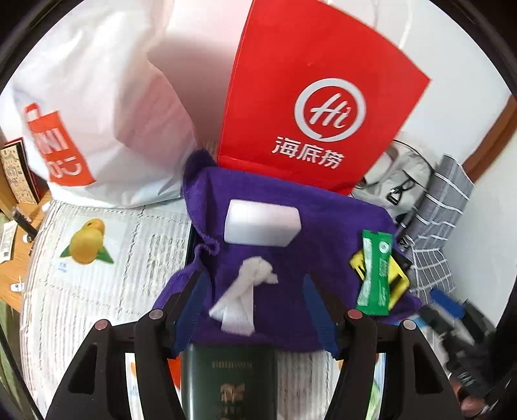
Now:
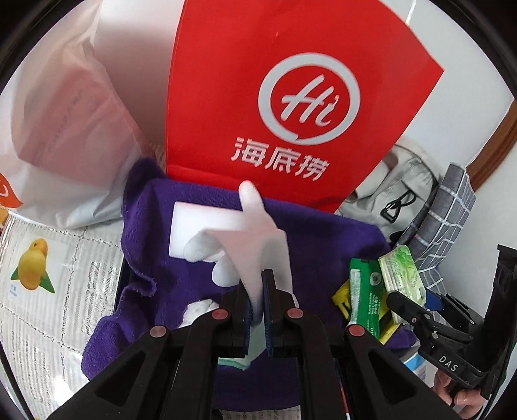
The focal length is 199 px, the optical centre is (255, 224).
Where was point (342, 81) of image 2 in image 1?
[353, 97]
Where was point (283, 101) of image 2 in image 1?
[312, 111]
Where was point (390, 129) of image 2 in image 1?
[389, 129]
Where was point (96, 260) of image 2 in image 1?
[156, 233]
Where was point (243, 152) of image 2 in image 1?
[281, 147]
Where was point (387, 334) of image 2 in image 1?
[396, 295]
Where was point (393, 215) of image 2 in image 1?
[396, 198]
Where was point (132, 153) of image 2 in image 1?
[190, 146]
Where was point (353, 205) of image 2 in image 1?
[364, 190]
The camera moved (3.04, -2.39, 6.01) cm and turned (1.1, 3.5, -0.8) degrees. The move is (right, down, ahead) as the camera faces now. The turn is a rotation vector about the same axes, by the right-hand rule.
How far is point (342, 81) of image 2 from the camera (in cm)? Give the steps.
In image 1: (353, 97)
Lens distortion: too large to triangulate
Depth by eye ≈ 11.2 cm
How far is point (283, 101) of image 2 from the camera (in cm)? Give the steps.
In image 1: (312, 111)
Lens distortion: too large to triangulate
Depth by eye ≈ 13.1 cm
